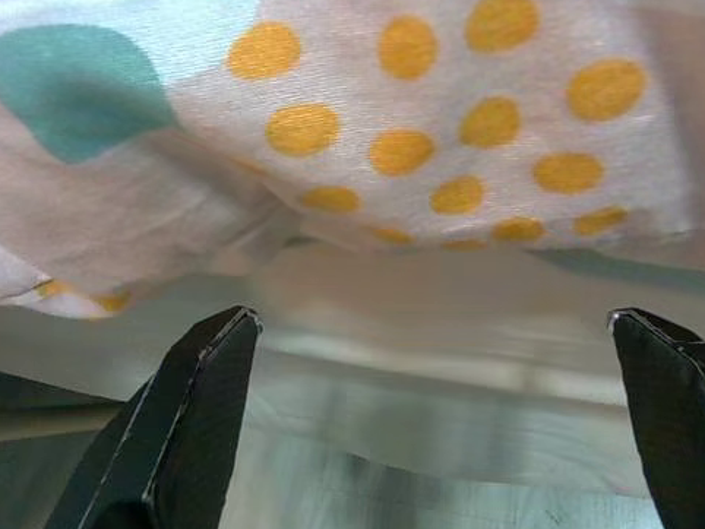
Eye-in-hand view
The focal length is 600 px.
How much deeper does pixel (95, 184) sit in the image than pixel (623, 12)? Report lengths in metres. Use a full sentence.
Subtracting the depth of pixel (623, 12) from that of pixel (95, 184) gives 0.034 m.
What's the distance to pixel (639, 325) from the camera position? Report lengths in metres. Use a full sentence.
The distance between the lens and pixel (639, 325) is 0.100 m.
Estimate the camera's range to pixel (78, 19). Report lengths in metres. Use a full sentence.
The distance from the camera to pixel (78, 19) comes out to 0.084 m.
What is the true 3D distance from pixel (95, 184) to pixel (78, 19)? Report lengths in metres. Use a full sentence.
As the crow flies, pixel (95, 184) to pixel (78, 19) is 0.032 m.
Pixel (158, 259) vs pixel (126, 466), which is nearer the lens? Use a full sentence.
In the comparison between pixel (158, 259) and pixel (126, 466), the closer to the camera is pixel (126, 466).
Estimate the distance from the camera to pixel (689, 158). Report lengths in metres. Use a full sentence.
Pixel (689, 158) sits 0.090 m from the camera.
